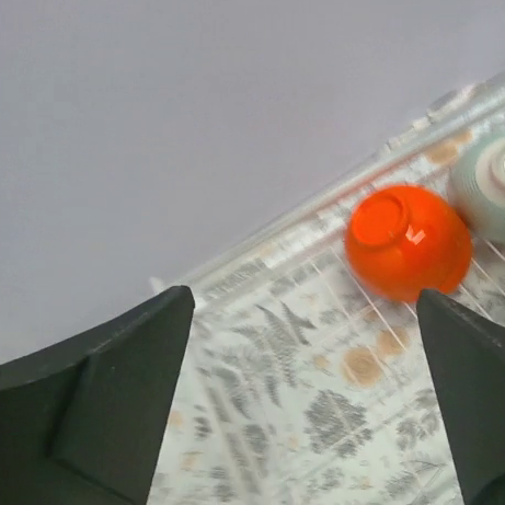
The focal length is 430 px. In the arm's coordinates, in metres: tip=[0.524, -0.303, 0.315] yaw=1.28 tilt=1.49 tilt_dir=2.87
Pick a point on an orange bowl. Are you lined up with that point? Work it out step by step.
Orange bowl: at (408, 241)
Spot straight below the gripper: (351, 449)
Error right in the image ≈ 0.061 m
Error up in the image ≈ 0.139 m
Image right, in the arm's axes = (cos(yaw), sin(yaw)) = (cos(1.28), sin(1.28)) = (0.287, 0.958)
Image up, in the arm's axes = (-sin(yaw), cos(yaw)) = (-0.958, 0.287)
Move = error right · image right + error up · image up = 0.061 · (0.287, 0.958) + 0.139 · (-0.958, 0.287) = (-0.116, 0.098) m
Target = tip + move = (0.524, -0.303) + (-0.116, 0.098) = (0.408, -0.205) m
Distance to move = √((-0.116)² + 0.098²) = 0.152 m
Lined up (within 0.02 m)? 0.152 ≥ 0.02, so no
